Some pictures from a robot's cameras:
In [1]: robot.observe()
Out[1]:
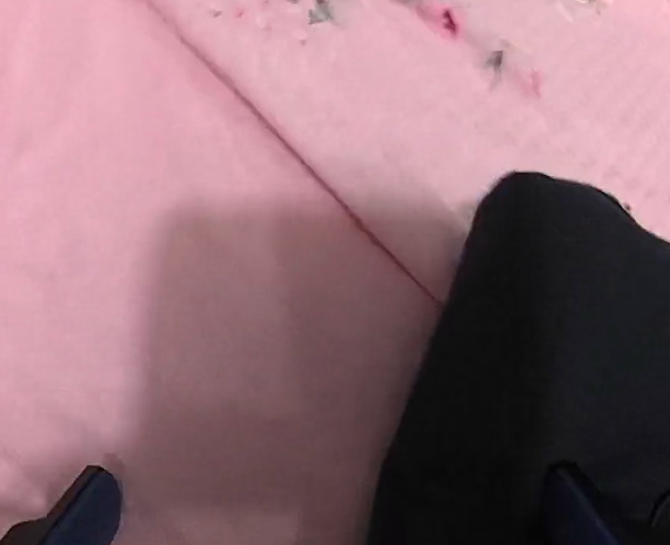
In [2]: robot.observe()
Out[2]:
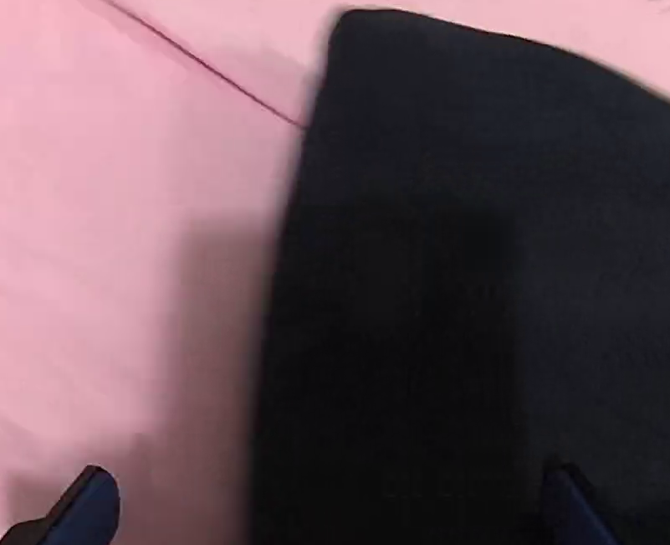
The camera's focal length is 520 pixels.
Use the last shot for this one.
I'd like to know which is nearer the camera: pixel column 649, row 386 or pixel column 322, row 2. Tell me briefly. It looks like pixel column 649, row 386 is nearer.
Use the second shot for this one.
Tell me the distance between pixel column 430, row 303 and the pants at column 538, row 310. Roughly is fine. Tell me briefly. Just about 1 in.
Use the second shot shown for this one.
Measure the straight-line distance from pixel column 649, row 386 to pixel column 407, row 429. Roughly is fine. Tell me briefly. ~3 in
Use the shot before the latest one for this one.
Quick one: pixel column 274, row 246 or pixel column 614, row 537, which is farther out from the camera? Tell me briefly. The farther one is pixel column 274, row 246.
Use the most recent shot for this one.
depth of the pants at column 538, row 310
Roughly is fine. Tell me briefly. The pants at column 538, row 310 sits about 5 in away.
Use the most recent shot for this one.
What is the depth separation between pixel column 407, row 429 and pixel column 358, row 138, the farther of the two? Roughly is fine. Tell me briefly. Something like 1 in.
